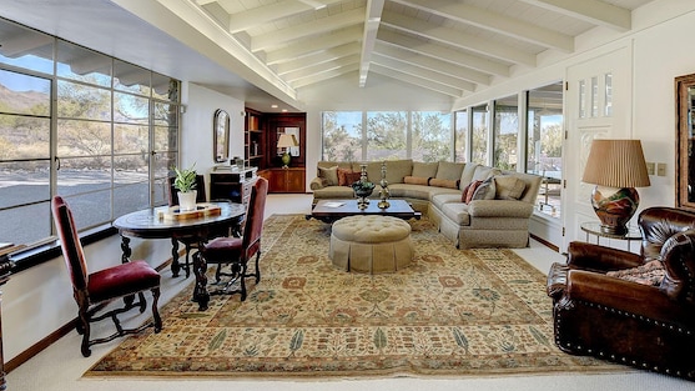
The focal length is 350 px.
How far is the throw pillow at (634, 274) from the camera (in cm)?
226.2
